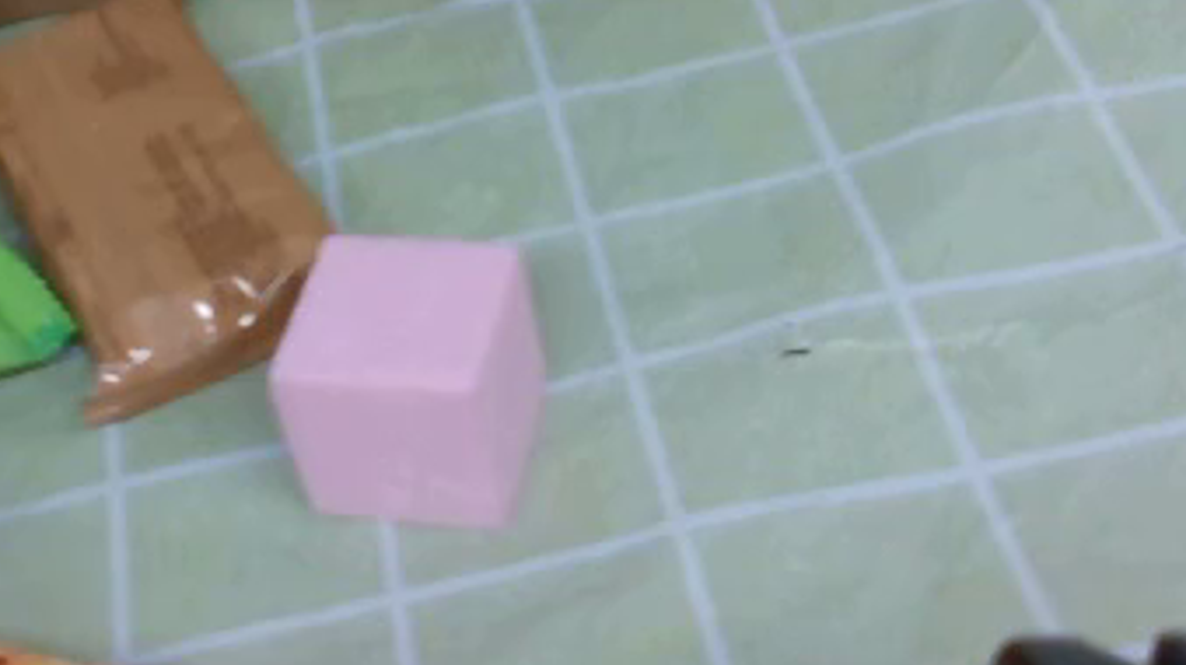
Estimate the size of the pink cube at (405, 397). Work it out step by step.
Actual span ≈ 5.0 cm
Edges: (398, 519), (415, 240)
Span in pixels = sqrt((415 - 398)^2 + (519 - 240)^2) = 280 px
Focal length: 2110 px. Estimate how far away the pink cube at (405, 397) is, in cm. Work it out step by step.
Depth = focal length * actual span / span in pixels = 2110 * 5.0 / 280 = 37.7 cm
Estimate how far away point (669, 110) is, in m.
0.445
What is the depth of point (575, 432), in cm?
38.4
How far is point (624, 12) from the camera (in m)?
0.474
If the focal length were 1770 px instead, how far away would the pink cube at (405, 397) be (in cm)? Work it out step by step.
Depth = focal length * actual span / span in pixels = 1770 * 5.0 / 280 = 31.6 cm
